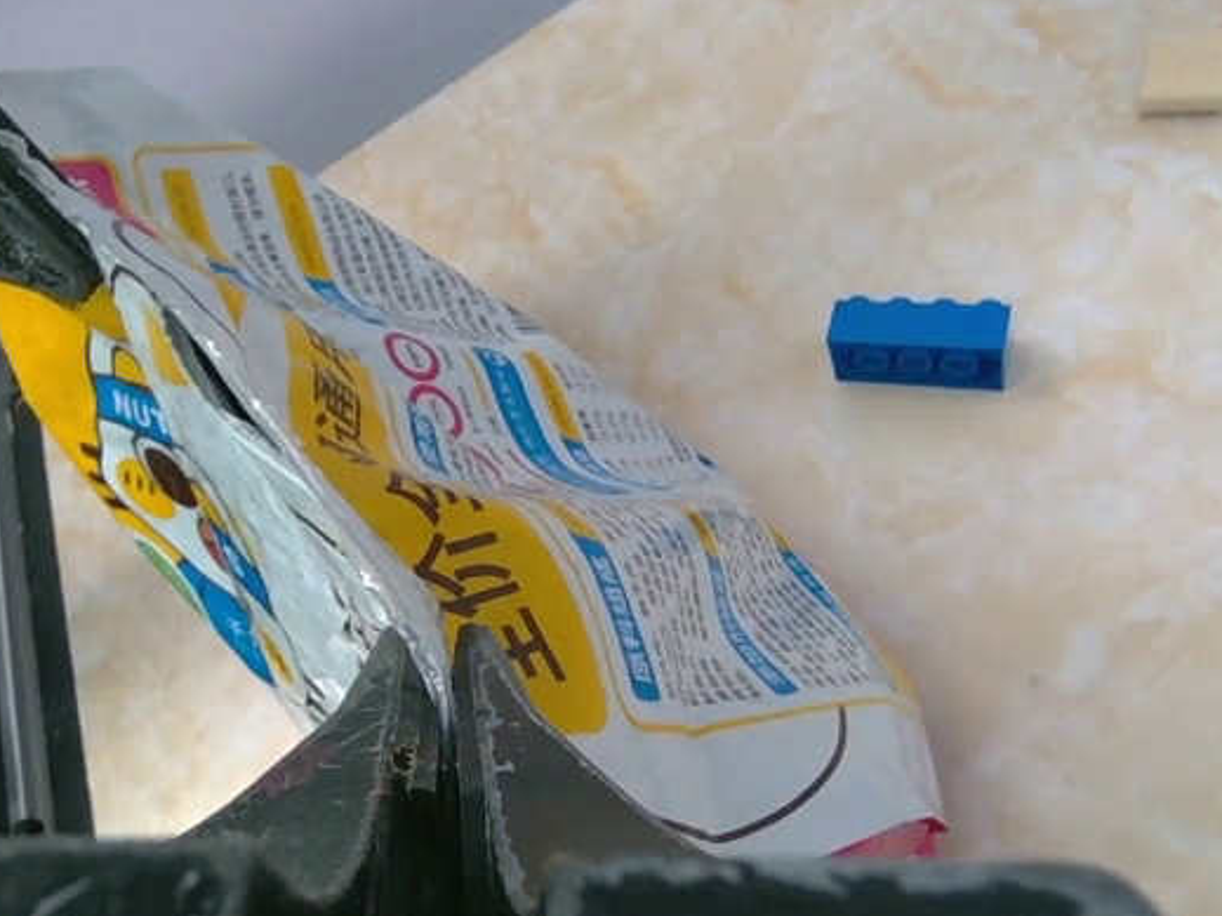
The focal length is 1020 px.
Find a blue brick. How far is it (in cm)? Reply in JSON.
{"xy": [900, 340], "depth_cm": 38.8}
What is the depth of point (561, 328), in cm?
49.9
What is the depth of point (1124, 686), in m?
0.337
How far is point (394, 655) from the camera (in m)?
0.127
